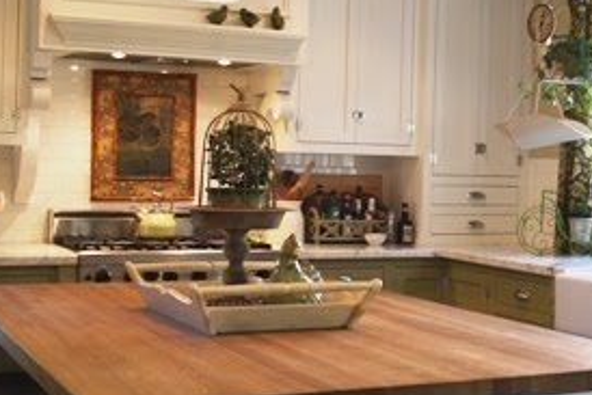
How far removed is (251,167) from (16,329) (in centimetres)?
67

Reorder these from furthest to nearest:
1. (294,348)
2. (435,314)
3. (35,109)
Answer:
(35,109)
(435,314)
(294,348)

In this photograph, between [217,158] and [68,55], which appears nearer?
[217,158]

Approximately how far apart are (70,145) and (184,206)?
606 mm

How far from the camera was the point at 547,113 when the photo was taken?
5.22 m

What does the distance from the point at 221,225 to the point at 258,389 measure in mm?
840

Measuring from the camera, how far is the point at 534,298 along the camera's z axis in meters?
4.99

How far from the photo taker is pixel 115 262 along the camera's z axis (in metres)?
4.89

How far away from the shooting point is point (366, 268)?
5501mm

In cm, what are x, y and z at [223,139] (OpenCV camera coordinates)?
(-18, -15, 295)

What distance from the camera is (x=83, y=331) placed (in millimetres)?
2745

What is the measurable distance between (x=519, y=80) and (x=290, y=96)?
1.29 metres

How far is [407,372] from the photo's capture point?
2251 millimetres

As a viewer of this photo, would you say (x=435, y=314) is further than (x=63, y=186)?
No

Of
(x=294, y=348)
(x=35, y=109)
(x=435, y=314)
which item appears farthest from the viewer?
(x=35, y=109)

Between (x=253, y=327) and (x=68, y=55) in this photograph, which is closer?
(x=253, y=327)

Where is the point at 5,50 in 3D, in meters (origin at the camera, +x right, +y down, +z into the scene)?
(-1.25, -0.64, 5.20)

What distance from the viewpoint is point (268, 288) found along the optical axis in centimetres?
275

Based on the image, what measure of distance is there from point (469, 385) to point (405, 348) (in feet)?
1.18

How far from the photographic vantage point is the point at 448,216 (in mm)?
5905

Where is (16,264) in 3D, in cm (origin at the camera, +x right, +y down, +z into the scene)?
(-112, 27, 482)

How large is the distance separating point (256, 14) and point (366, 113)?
797 millimetres

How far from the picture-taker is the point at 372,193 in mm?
6187
